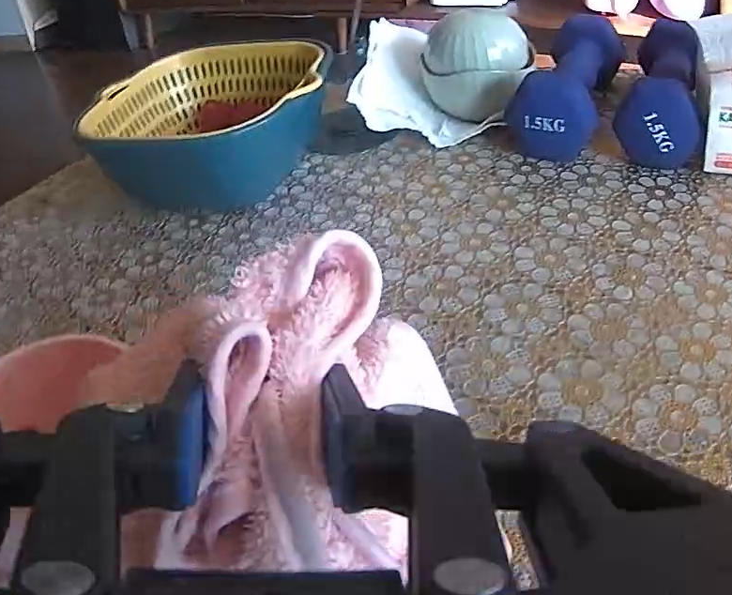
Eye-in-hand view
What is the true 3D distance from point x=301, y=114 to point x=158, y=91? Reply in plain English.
roughly 16.5cm

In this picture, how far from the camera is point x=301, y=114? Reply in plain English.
It's roughly 46.9cm from the lens.

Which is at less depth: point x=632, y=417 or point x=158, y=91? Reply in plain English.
Point x=632, y=417 sits closer.

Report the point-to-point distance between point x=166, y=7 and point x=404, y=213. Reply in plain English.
I get 217.0cm.

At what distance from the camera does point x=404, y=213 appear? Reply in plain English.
Its depth is about 46.4cm.

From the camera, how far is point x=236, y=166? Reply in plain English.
About 44.7cm from the camera.

